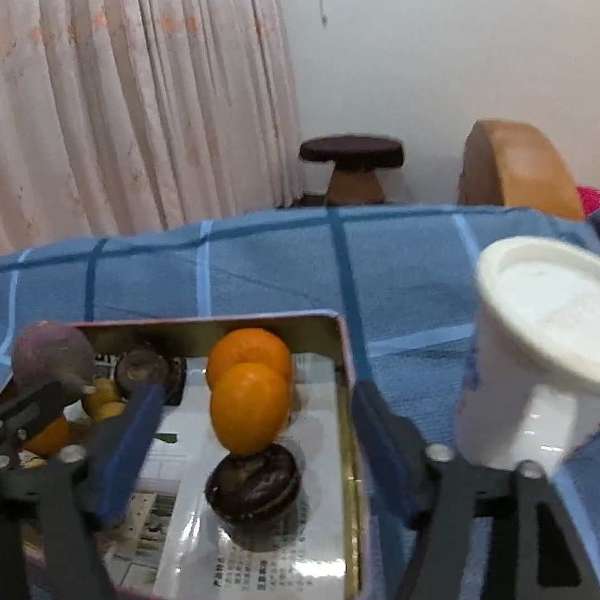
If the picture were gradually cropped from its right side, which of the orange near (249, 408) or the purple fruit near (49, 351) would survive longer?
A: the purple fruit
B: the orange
A
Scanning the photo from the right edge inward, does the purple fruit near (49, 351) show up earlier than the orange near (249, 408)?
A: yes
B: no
B
